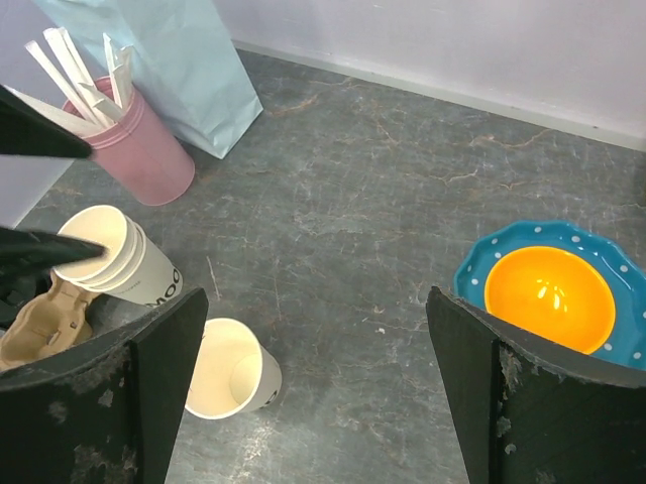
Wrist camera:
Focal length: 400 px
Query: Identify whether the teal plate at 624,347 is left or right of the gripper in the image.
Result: Right
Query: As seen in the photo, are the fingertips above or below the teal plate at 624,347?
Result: Above
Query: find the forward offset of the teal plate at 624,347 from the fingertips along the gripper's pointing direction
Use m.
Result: Around 0.090 m
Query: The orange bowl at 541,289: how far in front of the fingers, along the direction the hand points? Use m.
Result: Around 0.139 m
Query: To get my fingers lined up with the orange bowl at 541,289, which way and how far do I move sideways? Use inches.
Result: 8.9 in right
